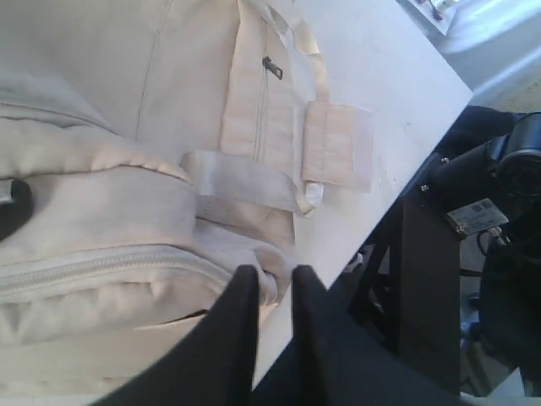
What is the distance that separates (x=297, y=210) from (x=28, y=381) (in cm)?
22.2

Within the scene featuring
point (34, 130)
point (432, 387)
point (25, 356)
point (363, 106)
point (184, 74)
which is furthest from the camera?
point (363, 106)

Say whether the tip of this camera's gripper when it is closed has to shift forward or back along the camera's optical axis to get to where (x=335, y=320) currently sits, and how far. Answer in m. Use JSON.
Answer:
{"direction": "back", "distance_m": 0.034}

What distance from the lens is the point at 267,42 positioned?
424 mm

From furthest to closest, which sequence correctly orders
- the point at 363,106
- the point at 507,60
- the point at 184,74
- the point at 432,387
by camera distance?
the point at 507,60
the point at 363,106
the point at 184,74
the point at 432,387

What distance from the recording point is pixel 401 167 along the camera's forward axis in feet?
1.801

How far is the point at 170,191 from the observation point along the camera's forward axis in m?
0.201

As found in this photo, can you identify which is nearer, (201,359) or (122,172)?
(201,359)

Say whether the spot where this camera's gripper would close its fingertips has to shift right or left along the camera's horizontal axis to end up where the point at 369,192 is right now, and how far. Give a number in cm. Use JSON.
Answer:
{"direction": "right", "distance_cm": 11.2}

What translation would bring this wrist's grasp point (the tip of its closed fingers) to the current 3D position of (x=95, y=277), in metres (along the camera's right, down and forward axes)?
(-0.070, 0.004, 0.045)

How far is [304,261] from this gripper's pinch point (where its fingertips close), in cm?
30.4

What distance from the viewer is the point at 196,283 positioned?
184mm

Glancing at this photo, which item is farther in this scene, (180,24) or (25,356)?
(180,24)

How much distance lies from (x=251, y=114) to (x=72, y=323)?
9.54 inches

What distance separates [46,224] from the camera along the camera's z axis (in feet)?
0.555

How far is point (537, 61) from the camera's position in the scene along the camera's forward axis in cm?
195.6

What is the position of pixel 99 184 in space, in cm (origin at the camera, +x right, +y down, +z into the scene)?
(-7.6, 0.0, 18.7)

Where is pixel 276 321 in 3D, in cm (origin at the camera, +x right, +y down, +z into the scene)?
(0.7, 12.5, 37.8)

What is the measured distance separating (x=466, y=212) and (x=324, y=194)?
0.185m

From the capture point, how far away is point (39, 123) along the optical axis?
18.7 cm

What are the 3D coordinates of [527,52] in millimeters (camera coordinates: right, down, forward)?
(1201, -613, 1951)

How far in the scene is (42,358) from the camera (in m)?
0.260

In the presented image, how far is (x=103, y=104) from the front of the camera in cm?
31.2

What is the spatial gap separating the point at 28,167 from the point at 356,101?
1.481 feet

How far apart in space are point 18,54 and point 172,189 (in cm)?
18.3

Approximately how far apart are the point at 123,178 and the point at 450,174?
0.429 metres

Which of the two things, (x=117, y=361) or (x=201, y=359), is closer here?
(x=201, y=359)
